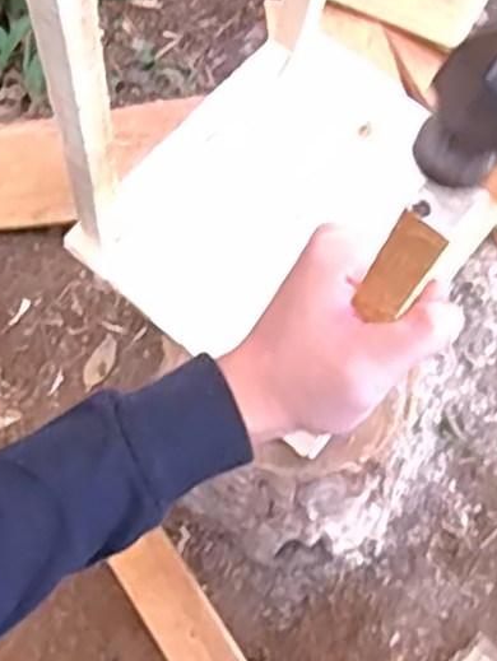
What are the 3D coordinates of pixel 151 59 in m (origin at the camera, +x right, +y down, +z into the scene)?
(-0.095, -0.263, 0.828)

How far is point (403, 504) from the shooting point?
730 millimetres

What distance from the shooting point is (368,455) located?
0.569 m

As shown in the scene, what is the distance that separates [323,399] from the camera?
36.0 cm

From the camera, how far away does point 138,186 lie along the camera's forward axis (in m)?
0.601

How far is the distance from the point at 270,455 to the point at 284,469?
14 millimetres

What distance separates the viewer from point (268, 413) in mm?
379

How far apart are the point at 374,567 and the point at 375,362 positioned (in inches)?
16.20

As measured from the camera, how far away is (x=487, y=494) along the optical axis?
0.741m

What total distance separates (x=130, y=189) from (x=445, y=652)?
0.434 m

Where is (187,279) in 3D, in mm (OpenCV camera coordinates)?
(-41, -36, 601)

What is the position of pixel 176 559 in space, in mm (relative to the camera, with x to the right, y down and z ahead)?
(-54, 170, 699)

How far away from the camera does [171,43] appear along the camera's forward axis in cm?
82.7

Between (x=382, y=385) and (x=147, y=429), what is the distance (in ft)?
0.326

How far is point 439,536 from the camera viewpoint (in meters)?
0.731

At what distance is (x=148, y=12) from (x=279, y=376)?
0.581 m

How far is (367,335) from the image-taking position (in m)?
0.348

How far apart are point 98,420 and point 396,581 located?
416 mm
